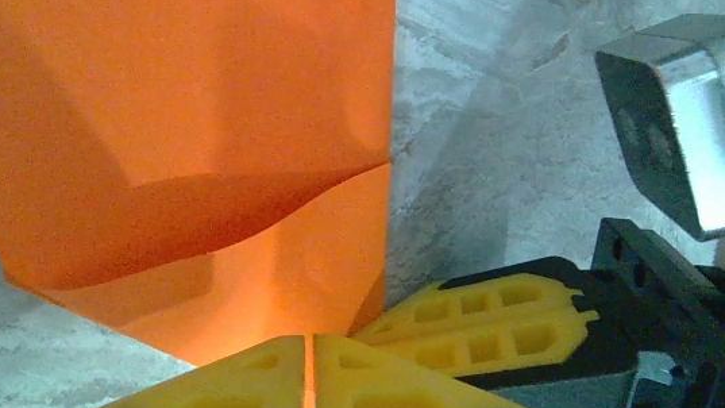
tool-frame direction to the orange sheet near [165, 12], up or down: up
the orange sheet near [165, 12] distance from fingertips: 7 cm
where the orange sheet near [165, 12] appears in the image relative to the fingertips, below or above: above
